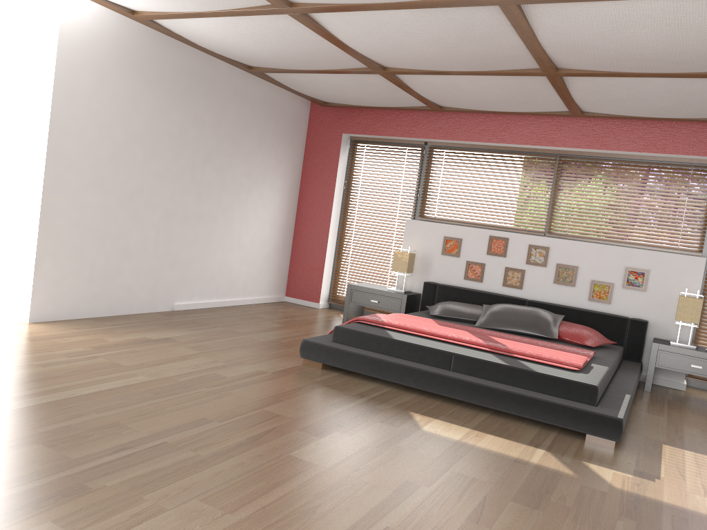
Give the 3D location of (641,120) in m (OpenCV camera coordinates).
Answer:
(2.70, -1.36, 5.74)

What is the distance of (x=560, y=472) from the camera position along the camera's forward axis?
3.02m

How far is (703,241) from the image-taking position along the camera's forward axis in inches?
224

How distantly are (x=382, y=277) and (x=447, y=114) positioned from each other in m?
1.98

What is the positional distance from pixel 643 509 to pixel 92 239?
4276 millimetres

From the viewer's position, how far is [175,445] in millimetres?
2694

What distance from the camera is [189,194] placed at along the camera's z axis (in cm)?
585

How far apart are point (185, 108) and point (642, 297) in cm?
455

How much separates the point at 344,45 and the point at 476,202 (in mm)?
2737

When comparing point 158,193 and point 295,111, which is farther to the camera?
point 295,111

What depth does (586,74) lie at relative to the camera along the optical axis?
4392 millimetres

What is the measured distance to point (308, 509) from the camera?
2274mm

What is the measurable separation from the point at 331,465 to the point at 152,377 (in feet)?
4.77

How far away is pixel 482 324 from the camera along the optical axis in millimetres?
5456

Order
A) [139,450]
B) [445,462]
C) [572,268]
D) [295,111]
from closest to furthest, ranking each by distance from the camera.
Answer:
[139,450] → [445,462] → [572,268] → [295,111]

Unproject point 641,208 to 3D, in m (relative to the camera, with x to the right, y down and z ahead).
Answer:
(2.80, -0.55, 5.95)

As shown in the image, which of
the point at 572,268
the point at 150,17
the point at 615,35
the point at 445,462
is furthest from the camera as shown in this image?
the point at 572,268

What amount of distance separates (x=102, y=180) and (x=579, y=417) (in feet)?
13.0

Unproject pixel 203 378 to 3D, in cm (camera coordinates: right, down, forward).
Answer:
(-93, 70, 377)

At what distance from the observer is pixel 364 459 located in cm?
284

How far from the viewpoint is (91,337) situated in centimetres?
442

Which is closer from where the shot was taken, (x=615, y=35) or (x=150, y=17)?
(x=615, y=35)

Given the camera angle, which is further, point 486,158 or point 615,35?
point 486,158
